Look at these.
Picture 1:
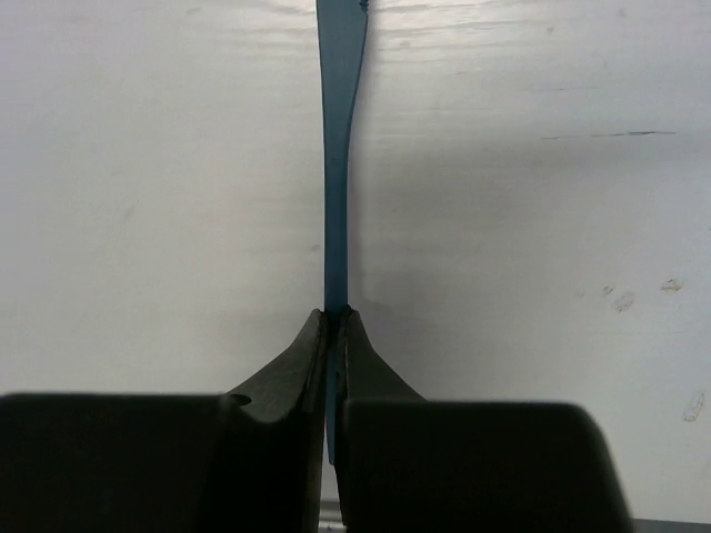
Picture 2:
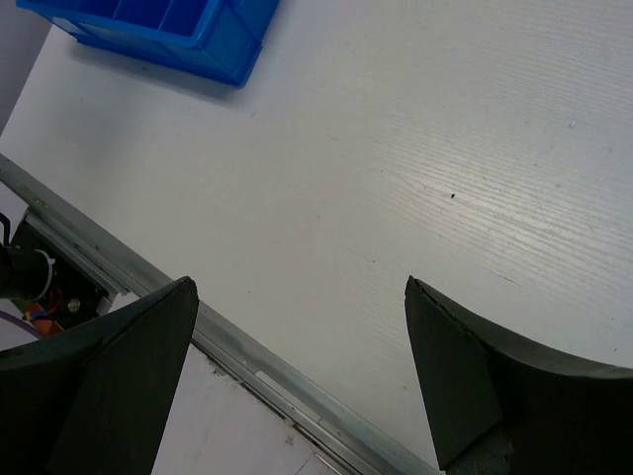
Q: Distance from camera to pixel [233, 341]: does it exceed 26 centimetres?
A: Yes
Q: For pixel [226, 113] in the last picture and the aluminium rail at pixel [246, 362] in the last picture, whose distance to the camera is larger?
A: pixel [226, 113] in the last picture
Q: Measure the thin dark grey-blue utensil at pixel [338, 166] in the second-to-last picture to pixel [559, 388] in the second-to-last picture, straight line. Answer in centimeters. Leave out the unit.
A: 11.6
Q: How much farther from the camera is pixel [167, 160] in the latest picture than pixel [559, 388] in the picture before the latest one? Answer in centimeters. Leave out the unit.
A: 29.7
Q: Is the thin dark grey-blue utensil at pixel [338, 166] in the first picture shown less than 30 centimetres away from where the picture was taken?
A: Yes
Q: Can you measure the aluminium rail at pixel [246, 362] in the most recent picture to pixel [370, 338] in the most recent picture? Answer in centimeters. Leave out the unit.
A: 12.8
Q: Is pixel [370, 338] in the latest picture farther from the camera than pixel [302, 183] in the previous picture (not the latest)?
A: Yes
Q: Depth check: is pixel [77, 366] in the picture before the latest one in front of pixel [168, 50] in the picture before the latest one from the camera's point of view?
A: No
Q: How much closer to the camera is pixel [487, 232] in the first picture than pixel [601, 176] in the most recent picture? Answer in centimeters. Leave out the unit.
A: 13.6
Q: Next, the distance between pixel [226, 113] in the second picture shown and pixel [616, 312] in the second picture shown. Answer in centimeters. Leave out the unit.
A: 40.2
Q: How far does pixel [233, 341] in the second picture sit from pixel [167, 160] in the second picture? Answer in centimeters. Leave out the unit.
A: 23.1
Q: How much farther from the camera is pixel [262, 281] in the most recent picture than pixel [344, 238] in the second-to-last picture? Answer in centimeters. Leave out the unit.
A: 23.1
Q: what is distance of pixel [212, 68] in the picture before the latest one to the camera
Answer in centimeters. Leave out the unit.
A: 13.8
